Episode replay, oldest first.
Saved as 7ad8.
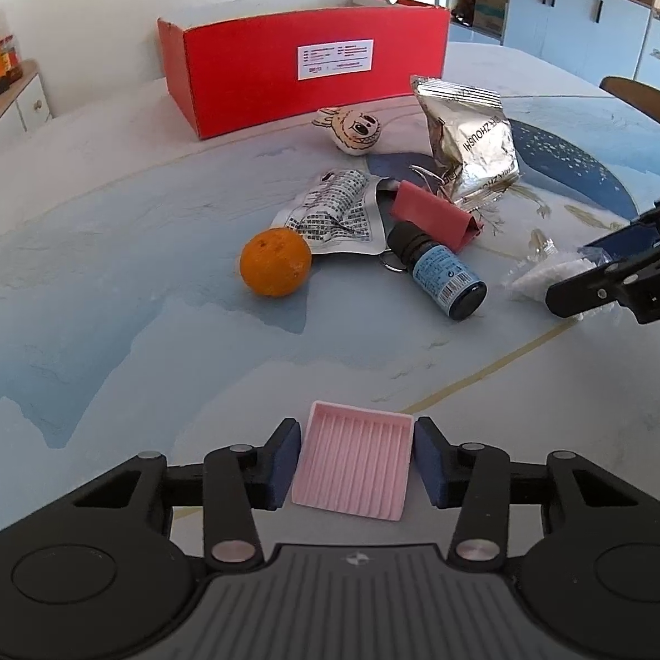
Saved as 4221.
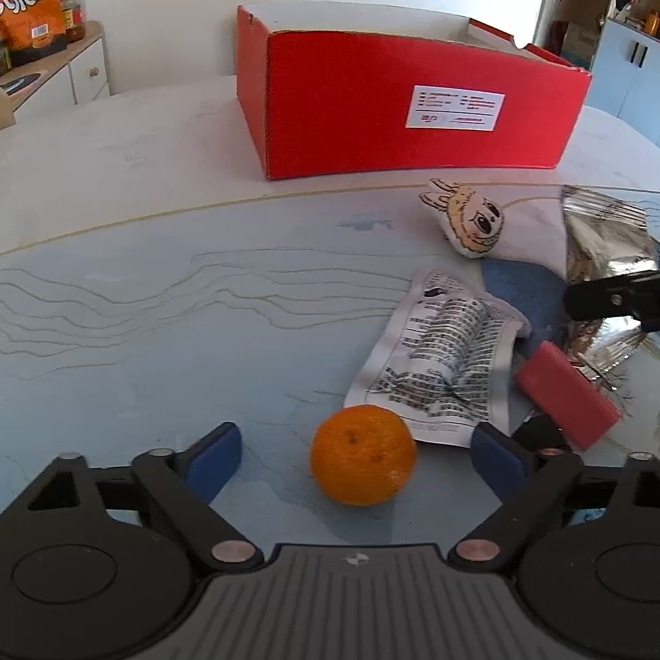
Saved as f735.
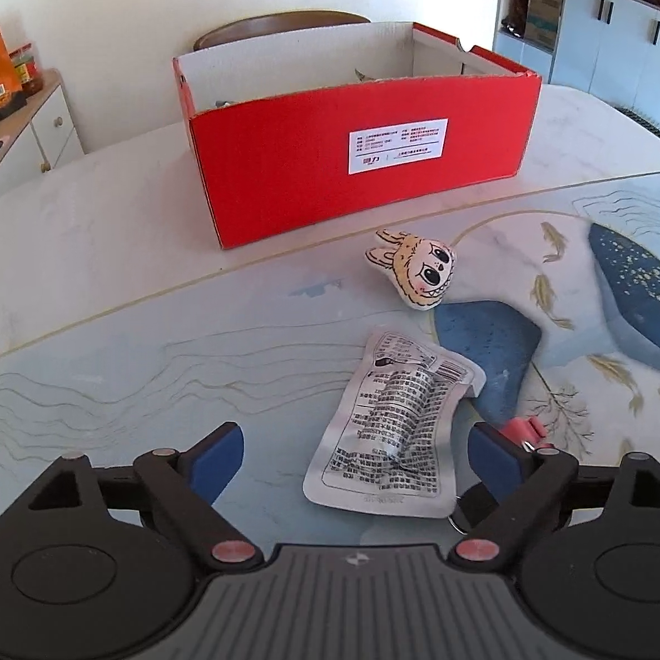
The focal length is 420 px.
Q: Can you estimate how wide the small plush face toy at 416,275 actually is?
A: approx. 5.1 cm
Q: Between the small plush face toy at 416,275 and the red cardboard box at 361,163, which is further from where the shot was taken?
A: the red cardboard box
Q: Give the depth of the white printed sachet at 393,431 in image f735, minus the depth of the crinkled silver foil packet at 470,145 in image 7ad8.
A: -6.5 cm
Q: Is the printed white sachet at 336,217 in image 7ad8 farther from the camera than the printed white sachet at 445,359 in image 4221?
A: yes
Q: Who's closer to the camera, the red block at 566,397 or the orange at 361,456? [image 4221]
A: the orange
